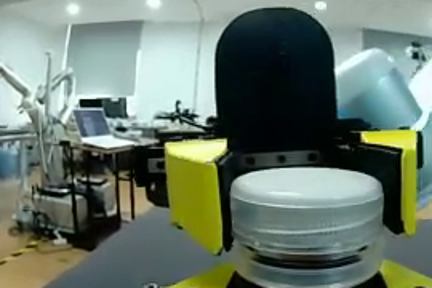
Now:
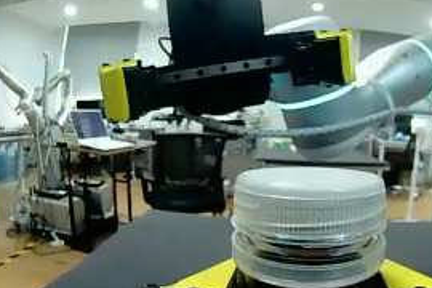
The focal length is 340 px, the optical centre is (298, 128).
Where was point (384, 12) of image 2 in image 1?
[385, 10]
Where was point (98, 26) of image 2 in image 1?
[101, 24]
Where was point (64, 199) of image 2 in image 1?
[67, 197]
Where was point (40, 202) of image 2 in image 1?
[43, 200]
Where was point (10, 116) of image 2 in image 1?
[13, 114]
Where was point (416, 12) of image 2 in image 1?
[417, 10]
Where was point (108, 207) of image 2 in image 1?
[110, 205]
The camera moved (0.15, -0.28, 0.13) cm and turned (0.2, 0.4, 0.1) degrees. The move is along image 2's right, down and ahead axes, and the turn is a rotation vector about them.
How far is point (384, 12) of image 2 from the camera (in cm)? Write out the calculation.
Same point in image 1: (385, 10)
Lens distortion: too large to triangulate
Depth ≈ 397.5 cm
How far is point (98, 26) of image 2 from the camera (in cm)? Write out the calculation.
Same point in image 1: (101, 24)
Lens distortion: too large to triangulate
Depth ≈ 439.8 cm
